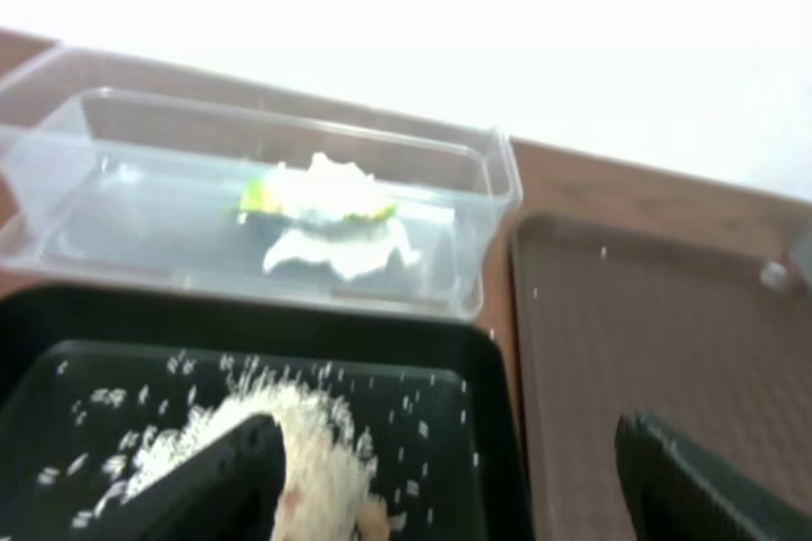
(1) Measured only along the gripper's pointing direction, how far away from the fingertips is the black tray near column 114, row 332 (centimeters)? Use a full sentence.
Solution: The approach depth from the fingertips to the black tray near column 114, row 332 is about 17.4cm.
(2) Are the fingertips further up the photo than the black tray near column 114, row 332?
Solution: No.
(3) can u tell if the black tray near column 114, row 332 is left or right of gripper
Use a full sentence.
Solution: With respect to the fingers, the black tray near column 114, row 332 is located on the left.
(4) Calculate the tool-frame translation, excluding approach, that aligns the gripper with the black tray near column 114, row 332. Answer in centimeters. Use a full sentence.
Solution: To line the gripper up with the black tray near column 114, row 332 in its own frame, it should move 19.2cm to the left and 9.7cm down.
